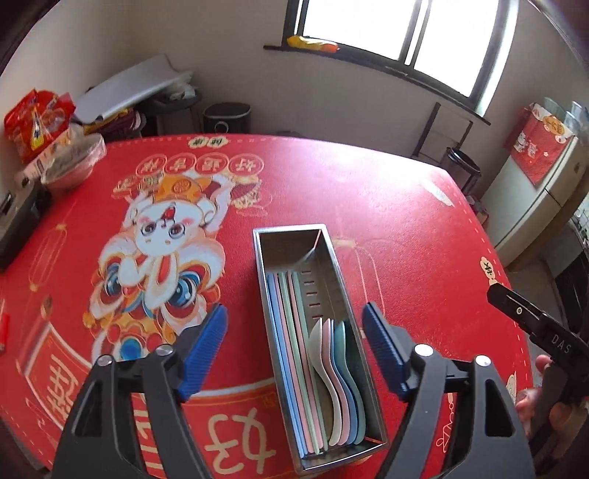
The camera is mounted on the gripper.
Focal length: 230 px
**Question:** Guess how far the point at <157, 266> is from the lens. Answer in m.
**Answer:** 0.274 metres.

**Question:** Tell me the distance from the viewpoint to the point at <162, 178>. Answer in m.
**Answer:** 0.382 metres.

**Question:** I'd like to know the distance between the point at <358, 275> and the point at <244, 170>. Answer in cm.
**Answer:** 28.7 centimetres.

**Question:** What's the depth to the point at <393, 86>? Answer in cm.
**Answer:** 93.1 centimetres.

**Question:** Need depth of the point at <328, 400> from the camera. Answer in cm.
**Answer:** 20.5 centimetres.

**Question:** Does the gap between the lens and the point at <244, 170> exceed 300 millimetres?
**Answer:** Yep.

